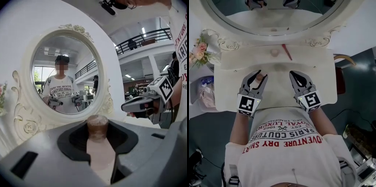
the depth at the small container at (98, 125) (metres)? No need to be exact. Number only. -> 0.09
What's the camera's distance to the spot at (124, 84) (metres)? No need to be exact. Number only. -> 5.25
Is the spot at (133, 50) more remote from the camera than the spot at (55, 52)? Return a boolean. -> true
distance from camera to the spot at (115, 101) (metres)? No need to be exact. Number only. -> 0.58
How much further from the camera does the spot at (122, 92) appear to be than the spot at (103, 43) (metres)? No need to be exact. Number only. -> 0.28
Is the spot at (54, 110) less than 0.39 m out from the lens? Return a boolean. -> true
